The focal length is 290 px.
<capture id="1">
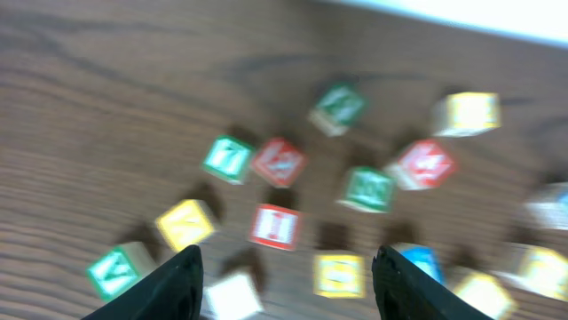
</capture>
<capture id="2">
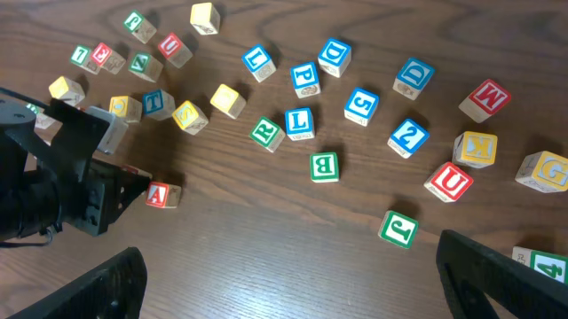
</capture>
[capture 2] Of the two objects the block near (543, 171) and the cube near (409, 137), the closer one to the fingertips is the cube.
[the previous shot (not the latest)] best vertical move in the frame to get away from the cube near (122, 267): up
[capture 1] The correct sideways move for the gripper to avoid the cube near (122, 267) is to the right.
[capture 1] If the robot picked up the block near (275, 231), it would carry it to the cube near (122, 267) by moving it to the left in the frame.
